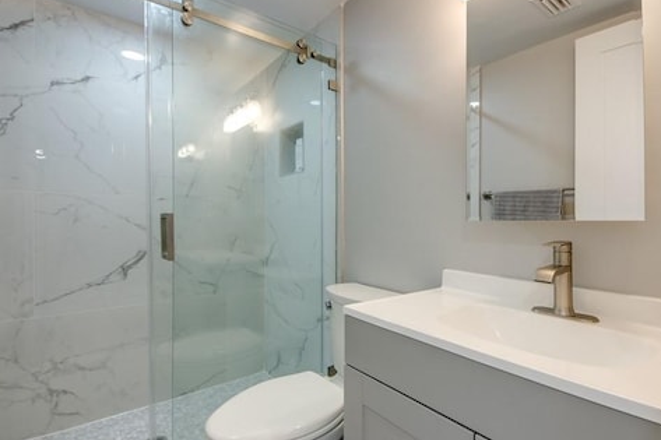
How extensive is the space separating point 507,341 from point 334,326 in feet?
2.40

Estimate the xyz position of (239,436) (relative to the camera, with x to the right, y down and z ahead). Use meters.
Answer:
(-0.27, 0.64, 1.02)

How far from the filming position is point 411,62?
4.62 ft

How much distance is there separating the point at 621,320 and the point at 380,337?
0.58 m

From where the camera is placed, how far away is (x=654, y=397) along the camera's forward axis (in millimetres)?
470

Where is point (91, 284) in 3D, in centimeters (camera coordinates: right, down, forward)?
(-132, 36, 193)

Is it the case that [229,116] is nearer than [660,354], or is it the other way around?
[660,354]

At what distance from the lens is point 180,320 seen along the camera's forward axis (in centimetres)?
152

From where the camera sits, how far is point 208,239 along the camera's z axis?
5.40ft

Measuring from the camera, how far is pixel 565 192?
94 cm

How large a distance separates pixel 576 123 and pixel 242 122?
4.66 feet

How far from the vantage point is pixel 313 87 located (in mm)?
1881

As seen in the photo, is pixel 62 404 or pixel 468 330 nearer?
pixel 468 330

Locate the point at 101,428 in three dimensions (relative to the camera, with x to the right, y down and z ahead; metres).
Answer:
(-1.22, 1.11, 1.85)

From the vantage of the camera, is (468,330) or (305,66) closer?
(468,330)

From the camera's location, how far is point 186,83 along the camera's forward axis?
1.52 meters

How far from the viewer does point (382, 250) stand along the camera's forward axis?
1550mm

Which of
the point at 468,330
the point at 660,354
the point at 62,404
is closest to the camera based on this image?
the point at 660,354

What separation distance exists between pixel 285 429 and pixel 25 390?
157 cm

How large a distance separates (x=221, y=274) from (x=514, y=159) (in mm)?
1370

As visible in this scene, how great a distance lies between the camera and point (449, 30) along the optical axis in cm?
126

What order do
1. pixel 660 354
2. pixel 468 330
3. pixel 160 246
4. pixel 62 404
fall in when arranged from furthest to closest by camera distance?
pixel 62 404, pixel 160 246, pixel 468 330, pixel 660 354

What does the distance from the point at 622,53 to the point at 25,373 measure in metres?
2.69
